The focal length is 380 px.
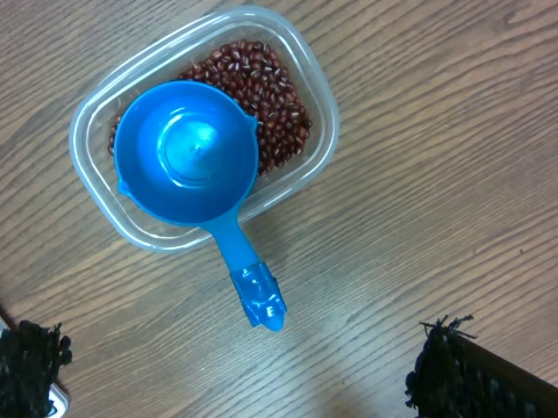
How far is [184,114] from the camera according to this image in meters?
0.257

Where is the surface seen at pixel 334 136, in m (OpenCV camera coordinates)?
(0.033, -0.045, 0.237)

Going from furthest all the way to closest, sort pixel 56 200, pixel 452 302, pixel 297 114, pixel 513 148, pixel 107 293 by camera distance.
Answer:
pixel 452 302 > pixel 513 148 > pixel 107 293 > pixel 56 200 > pixel 297 114

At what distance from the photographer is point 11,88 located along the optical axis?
0.268 metres

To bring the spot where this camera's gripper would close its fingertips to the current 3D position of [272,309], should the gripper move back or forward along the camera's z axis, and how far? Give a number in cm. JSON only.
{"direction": "forward", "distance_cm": 15.4}

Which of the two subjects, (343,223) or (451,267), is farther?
(451,267)

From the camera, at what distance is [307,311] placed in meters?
0.343

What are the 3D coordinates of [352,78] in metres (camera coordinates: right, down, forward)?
(0.058, -0.104, 0.304)

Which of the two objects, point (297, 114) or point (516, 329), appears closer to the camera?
point (297, 114)

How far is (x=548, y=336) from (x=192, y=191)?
364 mm

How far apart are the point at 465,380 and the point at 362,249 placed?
257 millimetres

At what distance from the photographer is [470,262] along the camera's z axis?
35.5 cm

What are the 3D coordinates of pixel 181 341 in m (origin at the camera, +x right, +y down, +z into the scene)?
(-0.088, 0.120, 0.333)

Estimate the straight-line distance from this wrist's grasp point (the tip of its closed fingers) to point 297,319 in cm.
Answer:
25.9

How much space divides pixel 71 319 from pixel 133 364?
0.223 feet

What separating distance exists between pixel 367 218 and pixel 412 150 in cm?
6.7

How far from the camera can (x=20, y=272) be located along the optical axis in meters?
0.298

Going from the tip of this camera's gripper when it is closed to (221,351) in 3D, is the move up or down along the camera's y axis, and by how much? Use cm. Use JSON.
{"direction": "down", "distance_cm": 9.5}

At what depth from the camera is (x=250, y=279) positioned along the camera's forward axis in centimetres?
24.4

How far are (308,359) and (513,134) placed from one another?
0.264 meters

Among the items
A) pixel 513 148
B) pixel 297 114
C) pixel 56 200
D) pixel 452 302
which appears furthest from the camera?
pixel 452 302

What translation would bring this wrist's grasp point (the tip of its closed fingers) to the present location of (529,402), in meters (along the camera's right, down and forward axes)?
(0.051, -0.002, -0.028)

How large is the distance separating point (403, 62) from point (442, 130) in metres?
0.065

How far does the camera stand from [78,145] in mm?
216

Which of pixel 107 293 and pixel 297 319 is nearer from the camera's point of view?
pixel 107 293

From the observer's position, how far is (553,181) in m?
0.348

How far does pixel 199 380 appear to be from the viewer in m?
0.343
